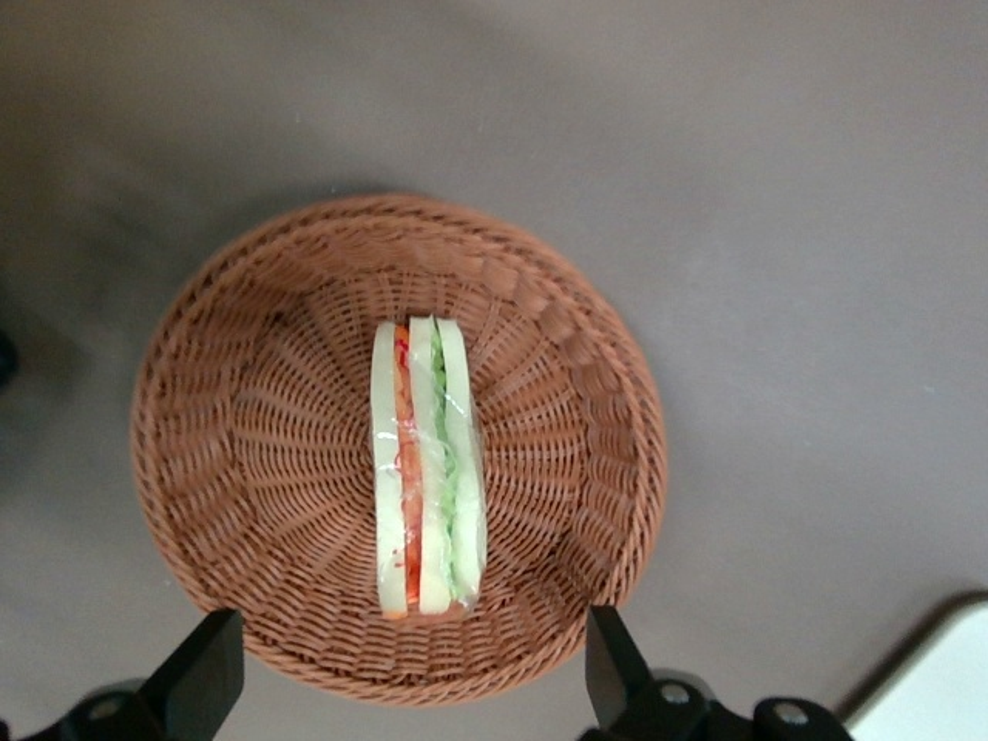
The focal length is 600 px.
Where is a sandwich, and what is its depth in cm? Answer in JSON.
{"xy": [429, 508], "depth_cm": 26.6}
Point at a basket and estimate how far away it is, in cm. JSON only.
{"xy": [252, 412], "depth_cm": 35.6}
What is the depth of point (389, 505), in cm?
26.7
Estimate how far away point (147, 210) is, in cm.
34.3
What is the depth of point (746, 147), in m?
0.328
